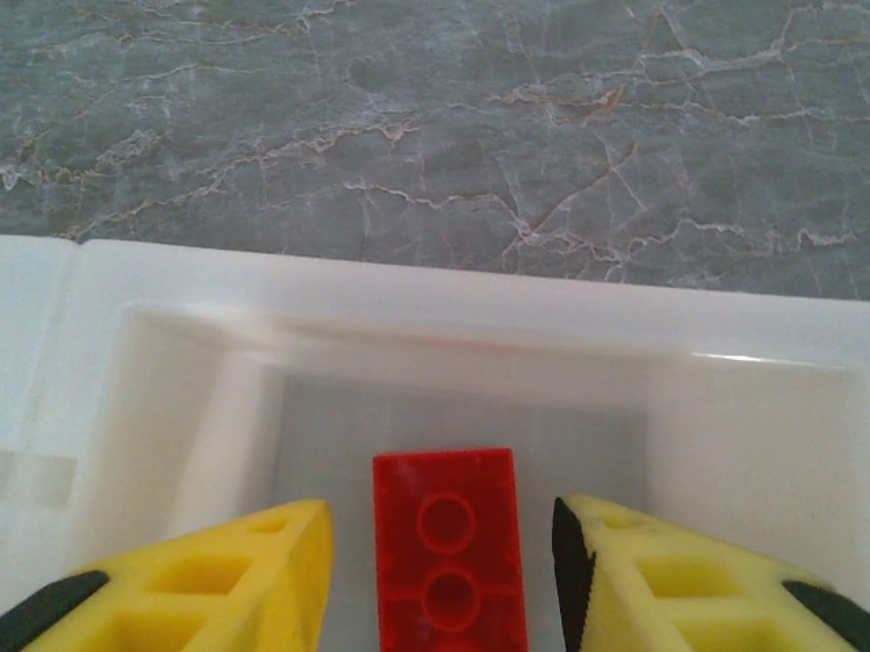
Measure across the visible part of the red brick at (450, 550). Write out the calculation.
True size ≈ 2.7 cm
Edge pixels: (376, 553), (520, 549)
Size in the image = √((520 - 376)² + (553 - 549)²) = 144 px
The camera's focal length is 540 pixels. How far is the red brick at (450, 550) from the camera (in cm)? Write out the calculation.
Depth = focal length · true size / size in the image = 540 · 2.7 / 144 = 10.1 cm
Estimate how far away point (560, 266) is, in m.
0.157
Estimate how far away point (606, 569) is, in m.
0.066
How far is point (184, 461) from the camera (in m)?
0.103
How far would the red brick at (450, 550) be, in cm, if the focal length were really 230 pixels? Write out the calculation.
Depth = focal length · true size / size in the image = 230 · 2.7 / 144 = 4.3 cm
